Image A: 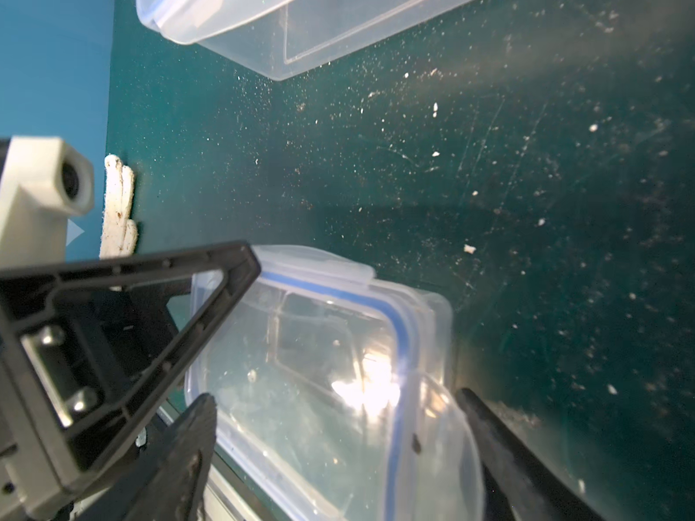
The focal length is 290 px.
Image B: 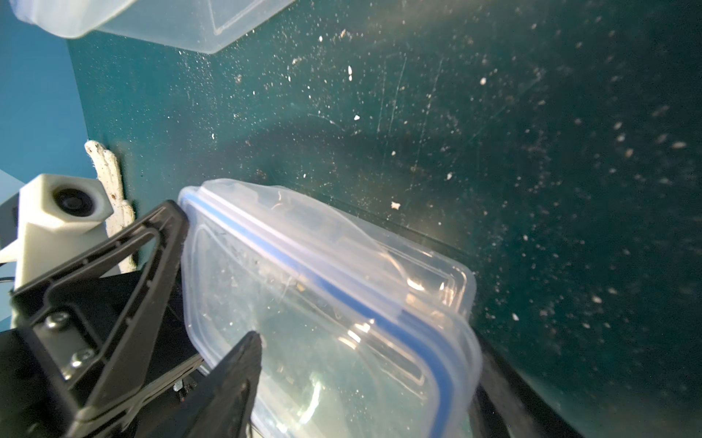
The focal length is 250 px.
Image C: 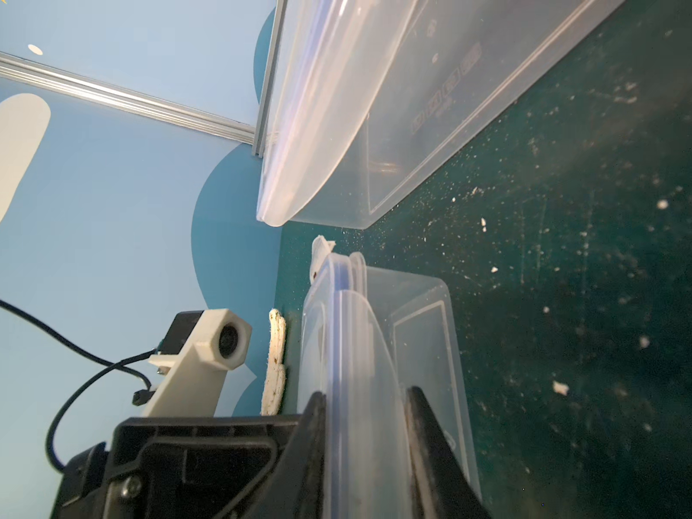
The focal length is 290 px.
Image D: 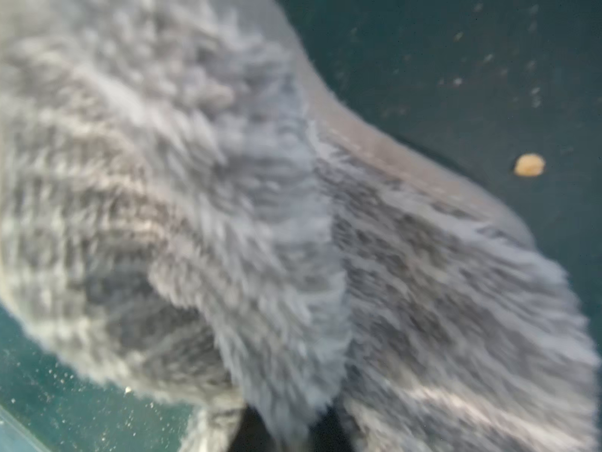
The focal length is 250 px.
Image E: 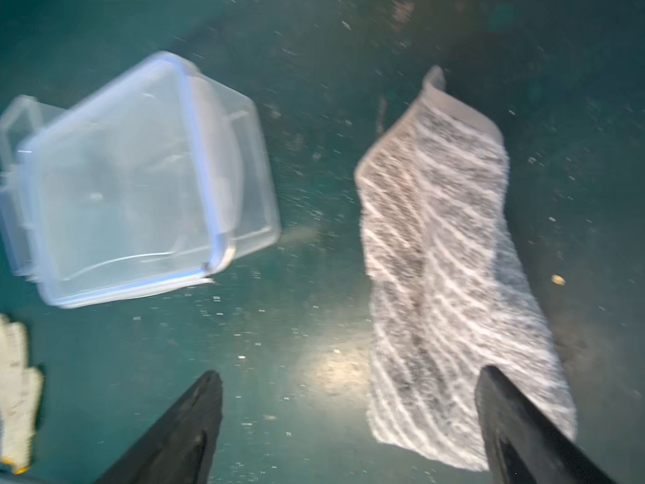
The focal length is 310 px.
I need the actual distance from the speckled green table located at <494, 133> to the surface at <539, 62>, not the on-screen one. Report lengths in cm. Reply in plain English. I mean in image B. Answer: The segment joining the speckled green table located at <494, 133> and the surface at <539, 62> has a length of 2.2 centimetres.
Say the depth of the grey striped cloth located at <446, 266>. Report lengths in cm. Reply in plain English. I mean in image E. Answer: The picture puts the grey striped cloth located at <446, 266> at a depth of 16.5 centimetres.
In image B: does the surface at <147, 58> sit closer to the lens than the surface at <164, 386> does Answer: no
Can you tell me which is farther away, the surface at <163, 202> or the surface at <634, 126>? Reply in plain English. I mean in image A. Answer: Of the surface at <163, 202> and the surface at <634, 126>, the one farther from the camera is the surface at <163, 202>.
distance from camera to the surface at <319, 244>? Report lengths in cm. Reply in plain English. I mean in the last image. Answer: The surface at <319, 244> has a depth from the camera of 27.1 centimetres.
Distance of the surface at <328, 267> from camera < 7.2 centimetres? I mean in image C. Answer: no
